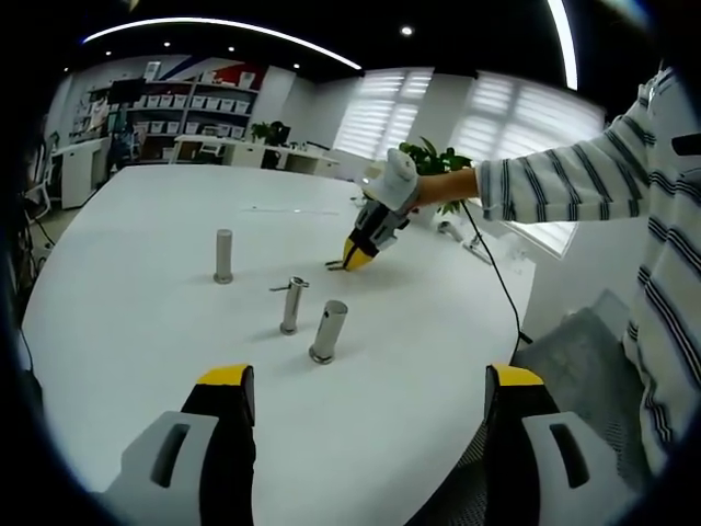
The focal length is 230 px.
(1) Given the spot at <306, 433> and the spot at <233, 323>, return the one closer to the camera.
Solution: The spot at <306, 433> is in front.
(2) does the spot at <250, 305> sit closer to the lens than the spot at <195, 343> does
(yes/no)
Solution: No
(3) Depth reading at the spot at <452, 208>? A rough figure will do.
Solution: Roughly 104 centimeters from the viewpoint.
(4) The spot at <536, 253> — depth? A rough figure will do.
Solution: 193 centimeters or so.
